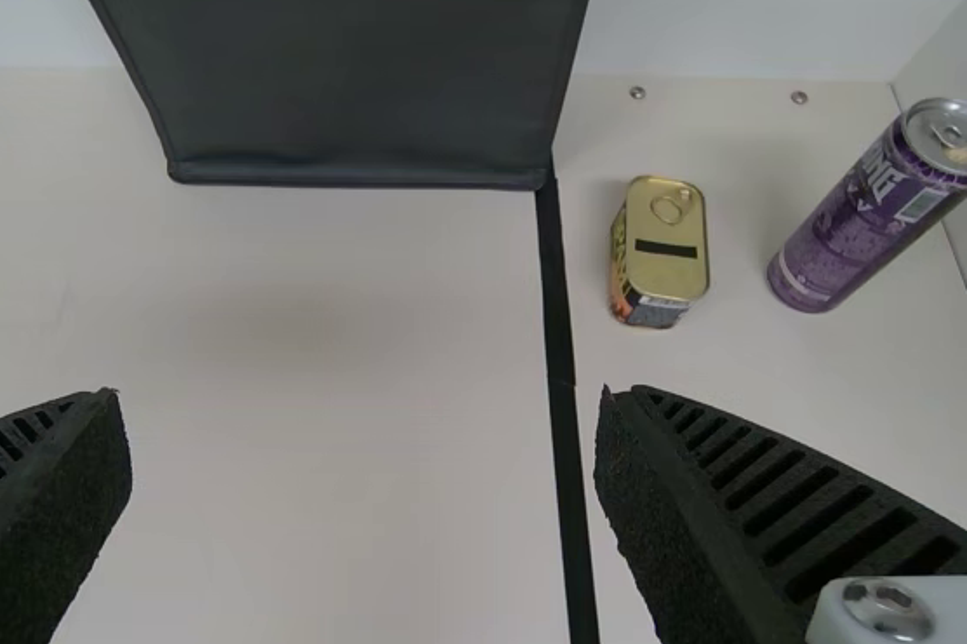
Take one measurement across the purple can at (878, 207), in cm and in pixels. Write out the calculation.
True size ≈ 5.5 cm
Endpoints: (845, 174), (912, 240)
Apparent size = √((912 − 845)² + (240 − 174)²) = 94 px
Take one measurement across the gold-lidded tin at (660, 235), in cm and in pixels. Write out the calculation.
True size ≈ 10.7 cm
Endpoints: (660, 178), (660, 328)
Apparent size = 328 − 178 = 150 px
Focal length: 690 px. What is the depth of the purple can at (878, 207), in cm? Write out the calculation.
Distance = focal length × true size / apparent size = 690 × 5.5 / 94 = 40.4 cm
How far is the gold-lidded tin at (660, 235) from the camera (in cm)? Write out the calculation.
Distance = focal length × true size / apparent size = 690 × 10.7 / 150 = 49.2 cm
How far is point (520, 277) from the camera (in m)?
0.505
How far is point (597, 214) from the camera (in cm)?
53.0
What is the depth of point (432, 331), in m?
0.485
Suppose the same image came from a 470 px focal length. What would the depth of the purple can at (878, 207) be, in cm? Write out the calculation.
Distance = focal length × true size / apparent size = 470 × 5.5 / 94 = 27.5 cm
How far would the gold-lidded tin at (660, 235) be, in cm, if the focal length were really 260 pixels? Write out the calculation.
Distance = focal length × true size / apparent size = 260 × 10.7 / 150 = 18.5 cm
